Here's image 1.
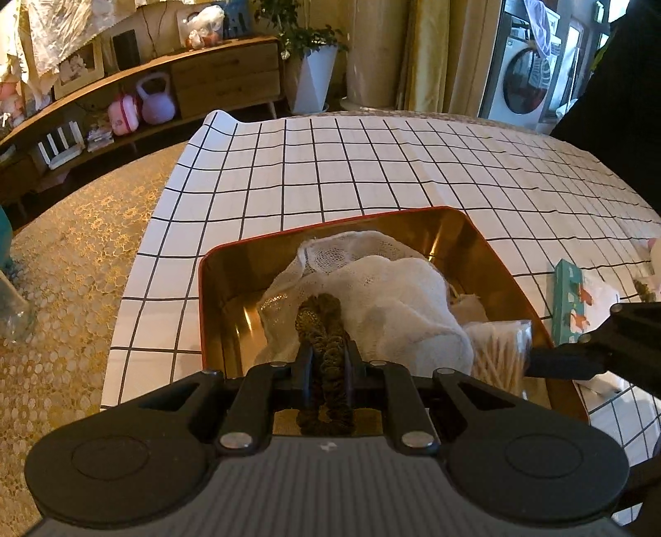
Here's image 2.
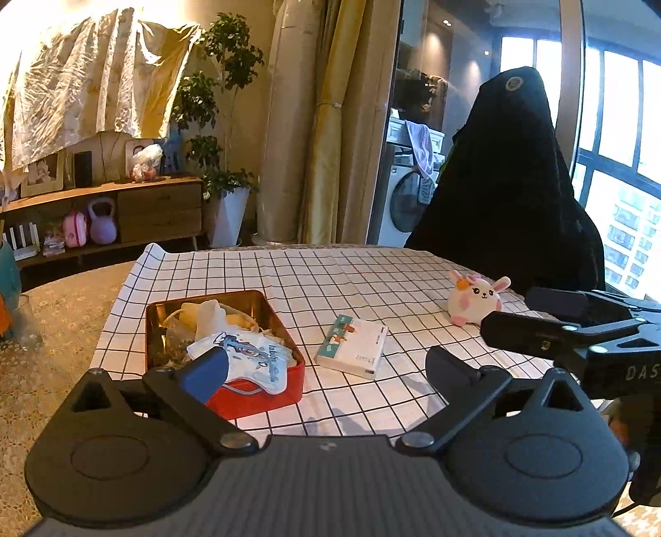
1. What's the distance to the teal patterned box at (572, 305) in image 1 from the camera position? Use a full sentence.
The teal patterned box at (572, 305) in image 1 sits 20.0 centimetres from the camera.
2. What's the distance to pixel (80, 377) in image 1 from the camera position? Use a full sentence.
The distance between the lens and pixel (80, 377) in image 1 is 17.9 centimetres.
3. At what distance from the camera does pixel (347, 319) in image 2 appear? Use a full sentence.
In camera coordinates, pixel (347, 319) in image 2 has a depth of 50.2 centimetres.
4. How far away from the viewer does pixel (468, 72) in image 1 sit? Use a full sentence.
Pixel (468, 72) in image 1 appears at a camera distance of 118.9 centimetres.
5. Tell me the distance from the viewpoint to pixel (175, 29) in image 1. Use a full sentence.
The z-distance from the camera to pixel (175, 29) in image 1 is 107.6 centimetres.
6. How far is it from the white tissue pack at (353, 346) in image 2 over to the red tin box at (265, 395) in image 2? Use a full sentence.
The distance separating the white tissue pack at (353, 346) in image 2 and the red tin box at (265, 395) in image 2 is roughly 16.2 centimetres.
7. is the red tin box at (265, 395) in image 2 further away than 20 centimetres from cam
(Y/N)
Y
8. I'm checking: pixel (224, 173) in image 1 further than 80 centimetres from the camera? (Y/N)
N
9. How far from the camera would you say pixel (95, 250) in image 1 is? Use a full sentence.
Pixel (95, 250) in image 1 appears at a camera distance of 26.4 centimetres.
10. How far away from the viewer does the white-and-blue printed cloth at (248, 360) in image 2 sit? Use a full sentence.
By my estimate, the white-and-blue printed cloth at (248, 360) in image 2 is 31.2 centimetres from the camera.
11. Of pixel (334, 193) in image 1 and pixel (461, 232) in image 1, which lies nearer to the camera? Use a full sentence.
Checking pixel (334, 193) in image 1 against pixel (461, 232) in image 1, the one with less depth is pixel (461, 232) in image 1.
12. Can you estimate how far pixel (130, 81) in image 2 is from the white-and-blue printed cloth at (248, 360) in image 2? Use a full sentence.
The Euclidean distance from the white-and-blue printed cloth at (248, 360) in image 2 to pixel (130, 81) in image 2 measures 184.2 centimetres.
